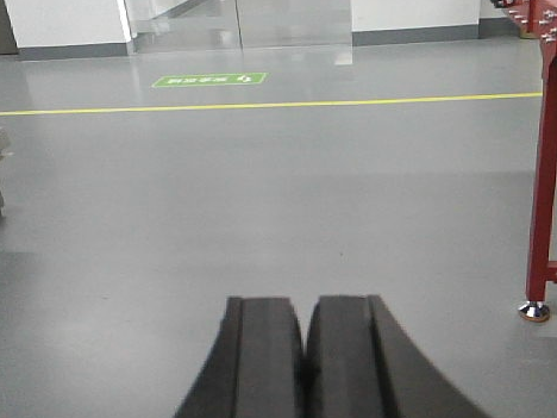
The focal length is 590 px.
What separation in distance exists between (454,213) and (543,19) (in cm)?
79.8

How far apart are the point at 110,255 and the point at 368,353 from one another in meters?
1.962

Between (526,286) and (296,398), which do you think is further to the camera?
(526,286)

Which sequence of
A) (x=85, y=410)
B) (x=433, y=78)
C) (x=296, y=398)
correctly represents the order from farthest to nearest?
1. (x=433, y=78)
2. (x=85, y=410)
3. (x=296, y=398)

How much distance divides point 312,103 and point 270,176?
3.157 feet

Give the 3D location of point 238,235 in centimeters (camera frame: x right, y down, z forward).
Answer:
(-13.3, 8.8, 200.5)

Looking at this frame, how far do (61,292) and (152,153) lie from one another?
108.9 cm

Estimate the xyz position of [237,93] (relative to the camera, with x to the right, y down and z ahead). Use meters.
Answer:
(-0.246, -0.697, 3.536)

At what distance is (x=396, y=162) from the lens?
241.1 cm

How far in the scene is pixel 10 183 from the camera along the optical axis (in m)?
2.595

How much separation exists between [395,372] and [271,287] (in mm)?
1641

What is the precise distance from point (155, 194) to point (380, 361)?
2.314m

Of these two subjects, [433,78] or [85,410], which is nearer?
[85,410]

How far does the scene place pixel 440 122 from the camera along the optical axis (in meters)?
2.781

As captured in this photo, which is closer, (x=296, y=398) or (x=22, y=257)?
(x=296, y=398)

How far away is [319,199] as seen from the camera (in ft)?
7.174

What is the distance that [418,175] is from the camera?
89.66 inches

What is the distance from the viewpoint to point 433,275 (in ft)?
5.554

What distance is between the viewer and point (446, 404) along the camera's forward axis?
0.087 metres

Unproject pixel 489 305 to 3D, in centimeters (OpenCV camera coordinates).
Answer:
(55.4, 25.2, 155.0)

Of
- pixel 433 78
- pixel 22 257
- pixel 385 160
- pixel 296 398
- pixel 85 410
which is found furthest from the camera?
pixel 433 78

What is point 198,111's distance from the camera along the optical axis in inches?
129.78

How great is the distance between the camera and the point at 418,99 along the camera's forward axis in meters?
3.119
